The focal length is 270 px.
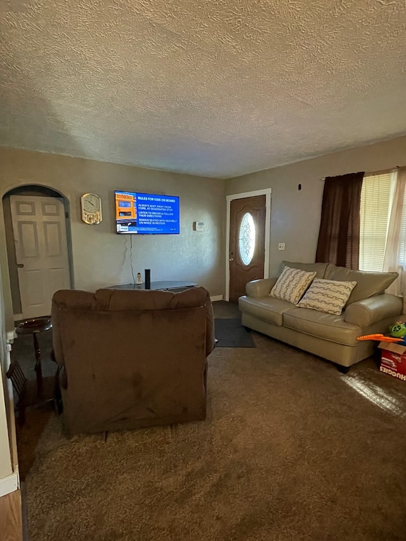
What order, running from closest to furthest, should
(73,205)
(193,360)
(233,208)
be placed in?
(193,360), (73,205), (233,208)

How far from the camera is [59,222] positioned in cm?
427

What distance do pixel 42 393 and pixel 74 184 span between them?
2896mm

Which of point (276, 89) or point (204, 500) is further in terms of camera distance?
point (276, 89)

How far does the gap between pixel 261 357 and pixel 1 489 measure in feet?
7.77

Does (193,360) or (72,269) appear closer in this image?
(193,360)

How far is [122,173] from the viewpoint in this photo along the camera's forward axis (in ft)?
13.9

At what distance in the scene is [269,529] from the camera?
126 cm

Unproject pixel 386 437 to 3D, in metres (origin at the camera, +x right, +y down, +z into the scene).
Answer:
(1.24, 1.13, 1.83)

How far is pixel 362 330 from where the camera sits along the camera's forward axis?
2633mm

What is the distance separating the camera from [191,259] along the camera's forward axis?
514 centimetres

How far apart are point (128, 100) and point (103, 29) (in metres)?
0.76

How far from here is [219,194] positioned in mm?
5375

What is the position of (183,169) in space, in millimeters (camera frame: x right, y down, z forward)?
(-322, -1691, 4504)

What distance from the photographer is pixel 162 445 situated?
176 centimetres

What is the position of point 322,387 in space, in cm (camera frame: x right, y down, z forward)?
(107, 105, 243)

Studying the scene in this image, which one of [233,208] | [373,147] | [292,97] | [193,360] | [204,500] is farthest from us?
[233,208]

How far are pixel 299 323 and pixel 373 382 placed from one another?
2.74 feet

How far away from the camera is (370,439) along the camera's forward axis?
1814 millimetres

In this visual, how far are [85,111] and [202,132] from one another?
114cm

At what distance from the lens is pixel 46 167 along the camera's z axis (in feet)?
12.0

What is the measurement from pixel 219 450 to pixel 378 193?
10.8 ft
